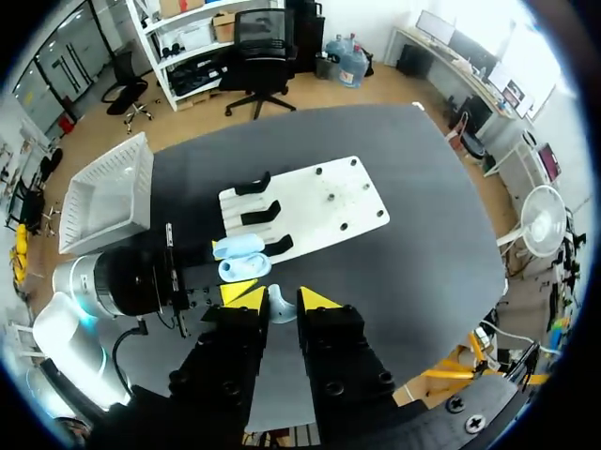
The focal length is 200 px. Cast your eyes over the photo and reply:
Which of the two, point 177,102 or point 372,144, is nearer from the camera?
point 372,144

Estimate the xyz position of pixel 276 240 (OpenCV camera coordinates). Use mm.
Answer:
(-22, 37, 336)

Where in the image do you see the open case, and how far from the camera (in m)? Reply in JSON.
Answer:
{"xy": [242, 258], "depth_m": 0.181}

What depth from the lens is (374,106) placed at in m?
0.482

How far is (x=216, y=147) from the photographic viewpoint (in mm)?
421

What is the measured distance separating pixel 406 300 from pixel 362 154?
0.321 m

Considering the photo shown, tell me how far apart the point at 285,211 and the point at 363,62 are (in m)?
1.912

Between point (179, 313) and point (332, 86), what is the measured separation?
6.974 ft

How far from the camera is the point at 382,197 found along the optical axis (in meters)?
0.372

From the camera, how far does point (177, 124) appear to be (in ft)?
4.875

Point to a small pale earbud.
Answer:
(280, 307)

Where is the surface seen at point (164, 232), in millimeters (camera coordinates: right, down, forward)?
(-253, 29, 348)

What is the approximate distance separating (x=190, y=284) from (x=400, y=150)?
51.0cm

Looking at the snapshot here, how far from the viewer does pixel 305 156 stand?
406 mm

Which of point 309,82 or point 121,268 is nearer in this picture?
point 121,268

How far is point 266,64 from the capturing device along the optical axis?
46.56 inches

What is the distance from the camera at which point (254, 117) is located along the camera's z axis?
4.554 feet

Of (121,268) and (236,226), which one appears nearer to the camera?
(121,268)

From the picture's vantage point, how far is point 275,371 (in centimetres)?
26.1
